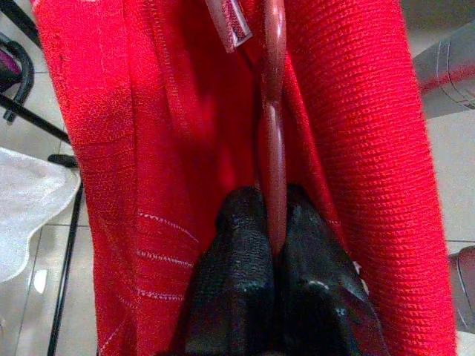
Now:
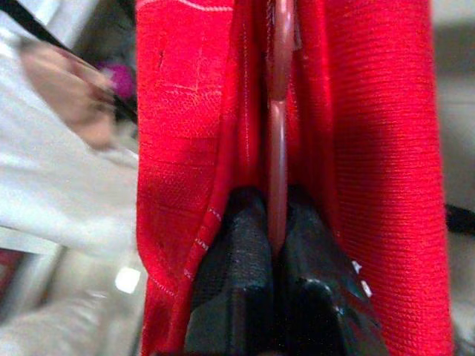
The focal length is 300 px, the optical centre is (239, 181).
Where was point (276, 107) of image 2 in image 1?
moved
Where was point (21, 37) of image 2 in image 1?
out of view
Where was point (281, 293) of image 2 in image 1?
on the gripper
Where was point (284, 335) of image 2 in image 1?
on the gripper
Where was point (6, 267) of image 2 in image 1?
out of view
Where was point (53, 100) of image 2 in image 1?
out of view
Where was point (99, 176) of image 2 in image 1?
out of view
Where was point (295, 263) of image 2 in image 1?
on the gripper
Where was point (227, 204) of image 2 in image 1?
on the gripper
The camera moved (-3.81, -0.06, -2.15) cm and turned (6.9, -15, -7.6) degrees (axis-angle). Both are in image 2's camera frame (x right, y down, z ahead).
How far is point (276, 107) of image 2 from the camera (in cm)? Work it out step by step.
In image 1: it moved, so can't triangulate
Depth ≈ 7.5 cm
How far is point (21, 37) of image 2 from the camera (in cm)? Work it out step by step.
In image 1: out of view, so can't triangulate
Depth ≈ 35.5 cm
